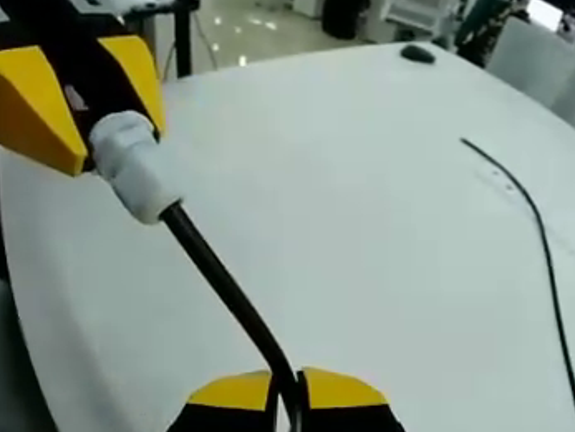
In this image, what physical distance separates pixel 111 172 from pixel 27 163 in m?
0.415

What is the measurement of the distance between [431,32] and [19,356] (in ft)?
10.545

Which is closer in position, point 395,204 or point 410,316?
point 410,316

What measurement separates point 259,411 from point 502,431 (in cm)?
26.9

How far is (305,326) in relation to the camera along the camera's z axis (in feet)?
0.907

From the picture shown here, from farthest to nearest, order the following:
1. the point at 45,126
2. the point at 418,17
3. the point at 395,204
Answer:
the point at 418,17 > the point at 395,204 > the point at 45,126

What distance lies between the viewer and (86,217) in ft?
1.066

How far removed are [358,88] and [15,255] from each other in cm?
60.6

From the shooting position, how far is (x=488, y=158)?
0.510 meters

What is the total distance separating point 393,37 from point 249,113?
3211mm

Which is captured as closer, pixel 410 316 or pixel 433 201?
pixel 410 316

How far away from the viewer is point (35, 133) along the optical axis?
0.076 metres

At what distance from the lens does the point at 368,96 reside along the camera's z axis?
60.0 cm

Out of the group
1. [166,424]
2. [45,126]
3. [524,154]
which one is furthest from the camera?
[524,154]

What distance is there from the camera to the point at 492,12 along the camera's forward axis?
73.53 inches

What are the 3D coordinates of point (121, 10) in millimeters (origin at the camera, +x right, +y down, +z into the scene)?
(-252, -313, 426)

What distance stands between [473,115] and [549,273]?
40.3cm

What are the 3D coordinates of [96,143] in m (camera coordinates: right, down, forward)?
(-0.052, -0.020, 0.085)

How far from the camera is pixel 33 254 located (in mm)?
281

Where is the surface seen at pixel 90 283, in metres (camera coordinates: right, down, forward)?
(-0.174, 0.062, 0.273)

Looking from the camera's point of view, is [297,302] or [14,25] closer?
[14,25]

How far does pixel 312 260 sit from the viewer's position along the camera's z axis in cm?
32.6

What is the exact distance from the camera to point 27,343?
220 mm
